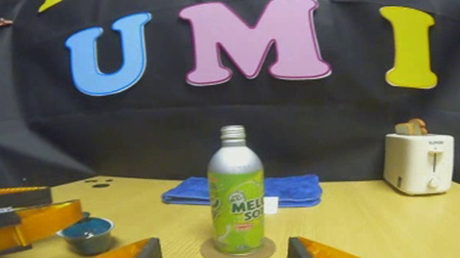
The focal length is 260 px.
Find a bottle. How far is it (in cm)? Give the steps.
Position in the image: (235, 164)
Edges: (209, 191), (263, 188)
Size in the image = sqrt((263 - 209)^2 + (191 - 188)^2) = 54 px
Physical size ≈ 6.2 cm
Distance = focal length * physical size / size in the image = 260 * 6.2 / 54 = 29.9 cm
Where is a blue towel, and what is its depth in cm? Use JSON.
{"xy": [299, 192], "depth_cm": 52.8}
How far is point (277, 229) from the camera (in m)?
0.388
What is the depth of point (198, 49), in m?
0.620
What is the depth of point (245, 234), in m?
0.303
